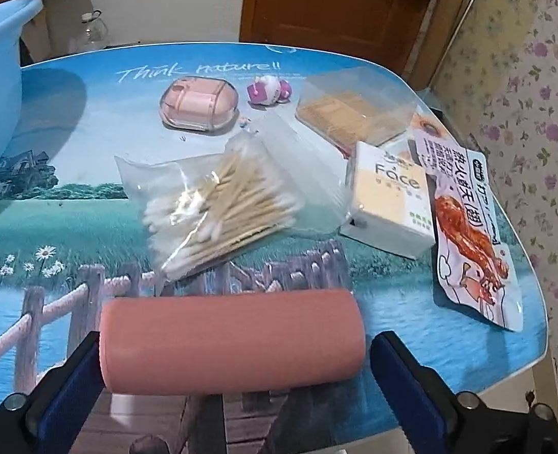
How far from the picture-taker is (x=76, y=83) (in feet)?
0.724

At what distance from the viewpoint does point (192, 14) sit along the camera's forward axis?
121.2cm

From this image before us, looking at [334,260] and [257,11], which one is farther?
[257,11]

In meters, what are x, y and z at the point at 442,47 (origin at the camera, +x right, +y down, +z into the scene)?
(0.802, -0.852, 1.178)

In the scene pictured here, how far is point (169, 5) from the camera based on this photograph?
1148mm

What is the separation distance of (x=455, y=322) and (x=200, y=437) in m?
0.135

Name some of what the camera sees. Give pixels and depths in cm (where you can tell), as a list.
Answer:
- snack packet (467, 224): 18.2 cm
- tissue pack (391, 199): 15.5 cm
- small toy (268, 90): 21.2 cm
- pink case (198, 105): 17.6 cm
- clear box (352, 114)
- pink roll (230, 346): 8.8 cm

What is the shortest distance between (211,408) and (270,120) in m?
0.186

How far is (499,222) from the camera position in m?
0.206

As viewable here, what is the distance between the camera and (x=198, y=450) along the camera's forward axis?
0.090 meters

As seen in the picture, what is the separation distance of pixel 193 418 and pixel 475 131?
58.40 inches

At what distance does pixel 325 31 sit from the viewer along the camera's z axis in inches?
53.00

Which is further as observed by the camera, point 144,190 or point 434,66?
point 434,66

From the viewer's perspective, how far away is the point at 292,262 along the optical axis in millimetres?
147

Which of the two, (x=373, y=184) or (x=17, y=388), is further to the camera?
(x=373, y=184)

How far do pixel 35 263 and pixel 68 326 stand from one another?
41 millimetres

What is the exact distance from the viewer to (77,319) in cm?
10.9

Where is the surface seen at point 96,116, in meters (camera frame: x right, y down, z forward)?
(-0.131, -0.084, 0.192)
